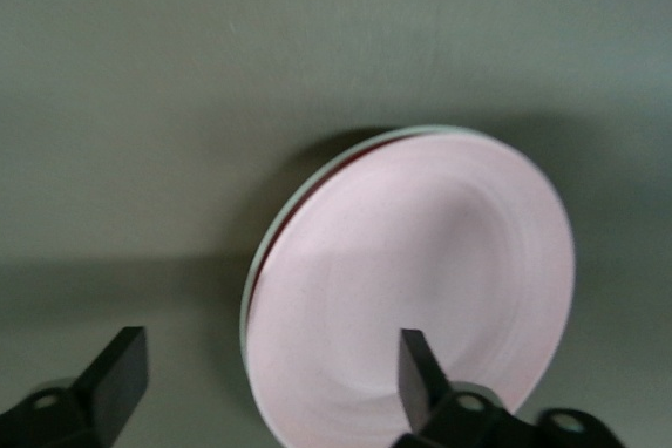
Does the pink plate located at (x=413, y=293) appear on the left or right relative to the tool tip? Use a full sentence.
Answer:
From the hand's current position, the pink plate located at (x=413, y=293) is to the right.
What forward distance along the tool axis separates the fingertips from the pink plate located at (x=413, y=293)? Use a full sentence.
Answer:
The forward distance from the fingertips along the tool axis to the pink plate located at (x=413, y=293) is 3.6 in.
